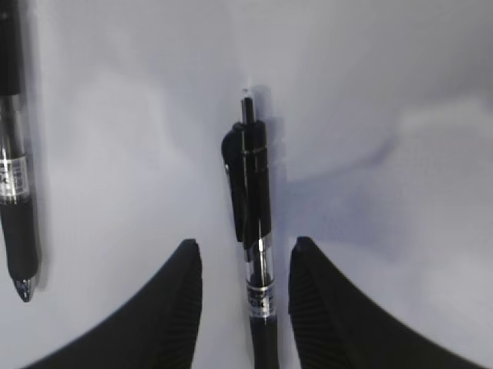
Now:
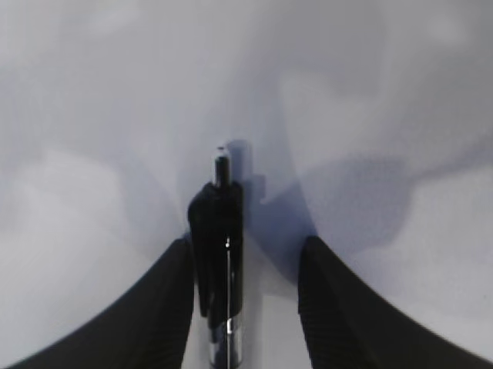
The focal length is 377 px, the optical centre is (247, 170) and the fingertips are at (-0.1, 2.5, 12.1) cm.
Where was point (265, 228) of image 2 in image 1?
[287, 166]
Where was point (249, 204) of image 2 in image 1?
[272, 140]
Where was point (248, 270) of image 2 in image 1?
[274, 198]
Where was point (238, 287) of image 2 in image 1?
[266, 208]
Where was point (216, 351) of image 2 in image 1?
[251, 270]
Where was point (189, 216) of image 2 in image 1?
[222, 151]
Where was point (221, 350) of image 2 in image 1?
[254, 269]
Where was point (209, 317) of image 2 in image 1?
[244, 239]
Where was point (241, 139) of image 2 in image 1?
[263, 85]
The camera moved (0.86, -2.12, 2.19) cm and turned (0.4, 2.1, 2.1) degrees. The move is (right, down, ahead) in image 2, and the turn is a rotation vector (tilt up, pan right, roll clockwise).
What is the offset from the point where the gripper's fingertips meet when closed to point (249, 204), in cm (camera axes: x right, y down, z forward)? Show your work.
In image 1: (272, 140)
Lens distortion: small
Without the rotation = (272, 140) rotated by (-0.4, -2.1, -2.1) degrees = (257, 142)
Shift in y = 142 - 204 = -62 px
Pixels from centre = 142 - 170 = -28 px
Depth = (focal length * move down - pixels from centre * move ahead) / shift = (377 * (-2.12) - (-28) * 2.19) / (-62) = (-799.24 - (-61.32)) / (-62) = -737.92 / (-62) = 11.9 cm
Right of the camera = (x - centre x) * depth / focal length = (249 - 247) * 11.9 / 377 = 0.1 cm
Down from the camera = (y - centre y) * depth / focal length = (204 - 170) * 11.9 / 377 = 1.1 cm
Offset = (right, down, depth) - fingertips = (0.1, 1.1, 11.9) - (-0.1, 2.5, 12.1) = (0.2, -1.4, -0.2) cm
Is that point where the fingertips would close? maybe
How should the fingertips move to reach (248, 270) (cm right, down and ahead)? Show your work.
In image 1: (274, 198)
Lens distortion: small
Without the rotation = (274, 198) rotated by (-0.4, -2.1, -2.1) degrees = (261, 200)
Shift in y = 200 - 270 = -70 px
Pixels from centre = 200 - 170 = 30 px
Depth = (focal length * move down - pixels from centre * move ahead) / shift = (377 * (-2.12) - 30 * 2.19) / (-70) = (-799.24 - 65.7) / (-70) = -864.94 / (-70) = 12.4 cm
Right of the camera = (x - centre x) * depth / focal length = (248 - 247) * 12.4 / 377 = 0.0 cm
Down from the camera = (y - centre y) * depth / focal length = (270 - 170) * 12.4 / 377 = 3.3 cm
Offset = (right, down, depth) - fingertips = (0.0, 3.3, 12.4) - (-0.1, 2.5, 12.1) = (0.1, 0.8, 0.3) cm
Is that point where the fingertips would close? yes
